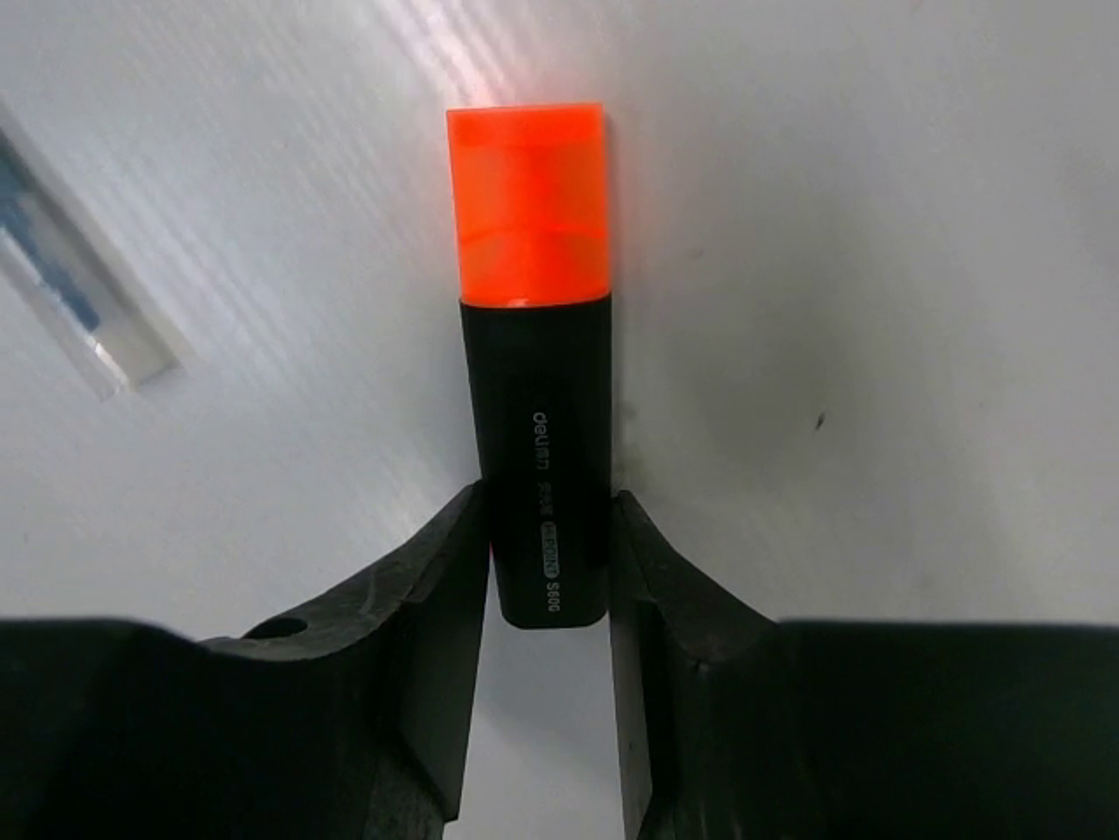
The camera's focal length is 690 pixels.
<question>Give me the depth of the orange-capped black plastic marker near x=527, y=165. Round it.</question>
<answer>approximately 11 cm</answer>
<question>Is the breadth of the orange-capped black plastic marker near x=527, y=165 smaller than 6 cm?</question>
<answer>yes</answer>
